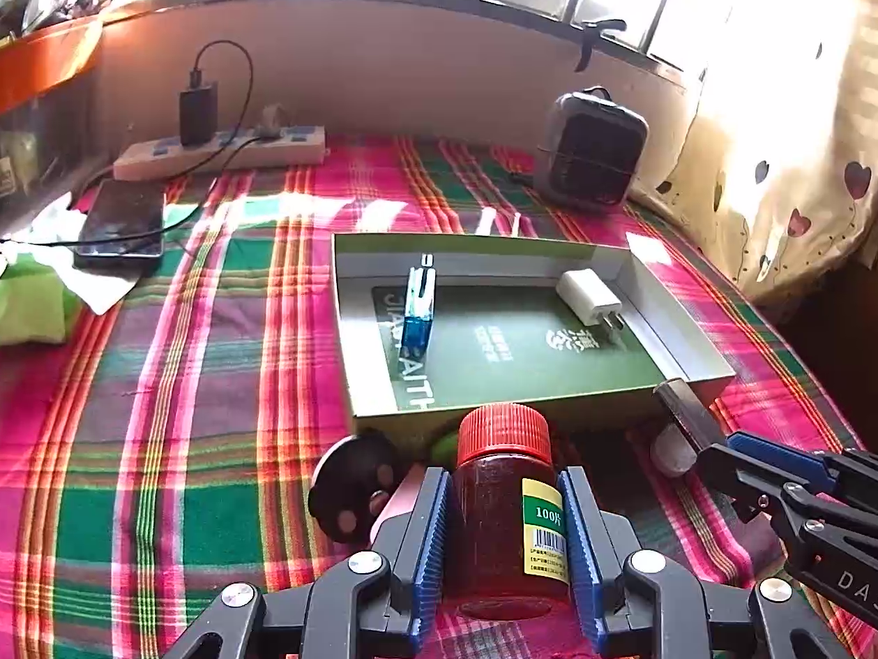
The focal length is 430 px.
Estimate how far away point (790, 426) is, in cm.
30.1
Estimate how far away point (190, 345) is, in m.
0.200
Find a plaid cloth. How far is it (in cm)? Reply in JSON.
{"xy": [153, 453], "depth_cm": 15.3}
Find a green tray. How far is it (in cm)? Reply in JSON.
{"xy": [683, 341], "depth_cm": 30.4}
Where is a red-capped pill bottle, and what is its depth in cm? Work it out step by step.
Position in the image: (505, 502)
Edges: (453, 514), (561, 508)
Size in pixels = sqrt((561 - 453)^2 + (514 - 508)^2) = 108 px
Physical size: about 2.7 cm
Distance = focal length * physical size / size in pixels = 430 * 2.7 / 108 = 10.8 cm
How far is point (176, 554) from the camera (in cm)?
12.8
